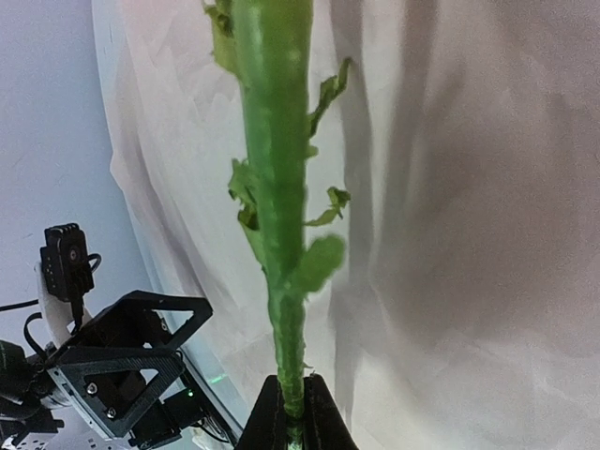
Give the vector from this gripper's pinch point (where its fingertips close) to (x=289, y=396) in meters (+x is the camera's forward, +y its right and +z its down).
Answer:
(-0.015, -0.003, -0.005)

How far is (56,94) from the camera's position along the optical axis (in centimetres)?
38.2

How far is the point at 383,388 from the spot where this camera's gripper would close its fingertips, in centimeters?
3.2

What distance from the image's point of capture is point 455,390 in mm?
76

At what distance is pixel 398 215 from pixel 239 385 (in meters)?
0.268

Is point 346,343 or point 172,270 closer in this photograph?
point 346,343

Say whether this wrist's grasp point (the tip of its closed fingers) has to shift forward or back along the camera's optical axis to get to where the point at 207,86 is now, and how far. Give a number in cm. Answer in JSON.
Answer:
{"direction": "forward", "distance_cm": 3.5}

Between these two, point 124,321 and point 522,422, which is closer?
point 522,422

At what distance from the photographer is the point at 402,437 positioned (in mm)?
104

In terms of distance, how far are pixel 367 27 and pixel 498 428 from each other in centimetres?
11.0

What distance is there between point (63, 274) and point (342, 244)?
7.99 inches

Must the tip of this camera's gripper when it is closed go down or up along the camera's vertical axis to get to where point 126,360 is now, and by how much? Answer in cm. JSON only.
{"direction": "down", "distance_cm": 3.0}

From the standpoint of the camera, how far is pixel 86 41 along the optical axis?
1.252ft

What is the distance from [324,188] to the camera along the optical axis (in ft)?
0.303

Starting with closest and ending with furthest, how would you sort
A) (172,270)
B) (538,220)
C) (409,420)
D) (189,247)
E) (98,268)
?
(538,220)
(409,420)
(189,247)
(172,270)
(98,268)

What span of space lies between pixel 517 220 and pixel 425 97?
0.030m

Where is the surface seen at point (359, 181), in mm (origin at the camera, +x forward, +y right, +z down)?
(81, 17, -11)

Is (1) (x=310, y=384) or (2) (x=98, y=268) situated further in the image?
(2) (x=98, y=268)

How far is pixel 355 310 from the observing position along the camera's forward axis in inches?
3.97

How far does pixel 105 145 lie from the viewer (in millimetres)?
460

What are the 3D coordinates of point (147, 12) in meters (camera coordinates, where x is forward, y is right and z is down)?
(0.163, -0.094, -0.138)

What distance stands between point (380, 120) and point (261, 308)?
0.395 feet

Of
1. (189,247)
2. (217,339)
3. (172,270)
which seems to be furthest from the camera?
(172,270)

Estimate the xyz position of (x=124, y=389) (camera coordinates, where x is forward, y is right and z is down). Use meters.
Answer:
(0.195, -0.125, 0.121)

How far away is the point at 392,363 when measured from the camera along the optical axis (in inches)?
3.73

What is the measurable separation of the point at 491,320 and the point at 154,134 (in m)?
0.234

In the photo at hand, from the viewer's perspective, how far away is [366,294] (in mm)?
94
